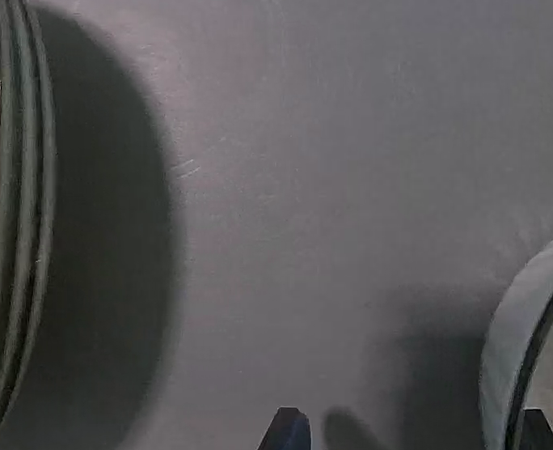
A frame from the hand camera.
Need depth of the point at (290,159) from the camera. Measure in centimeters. Roughly 13.7 cm
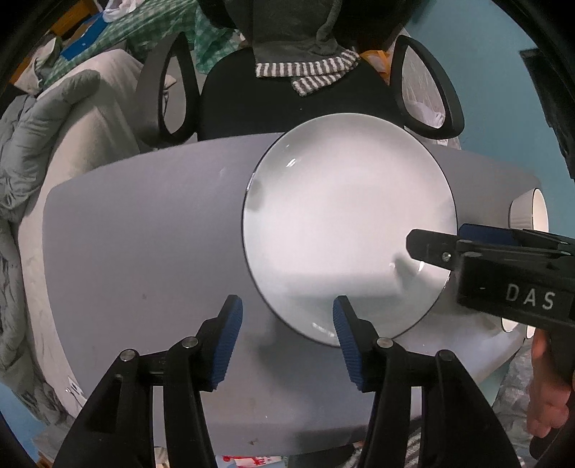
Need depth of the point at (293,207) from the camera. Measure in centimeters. Roughly 15.4 cm
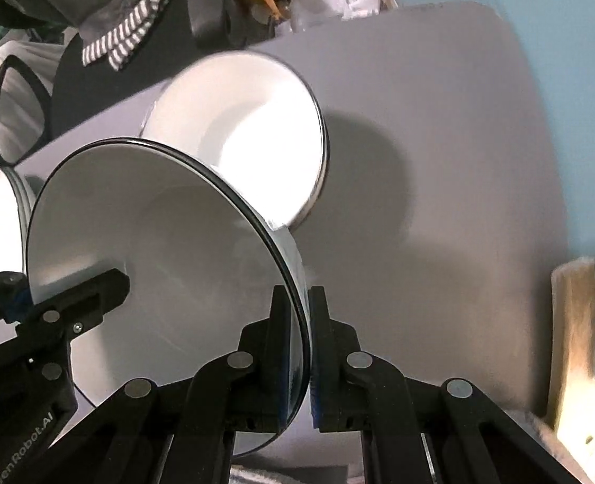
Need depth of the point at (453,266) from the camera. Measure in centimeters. Roughly 21.9 cm
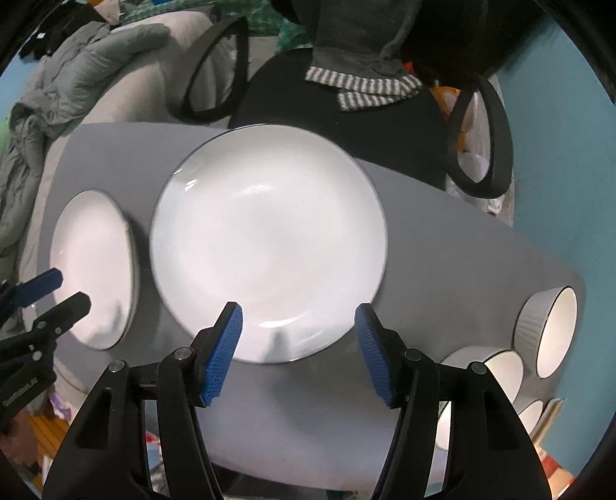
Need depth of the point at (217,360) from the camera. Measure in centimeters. Roughly 7.9 cm
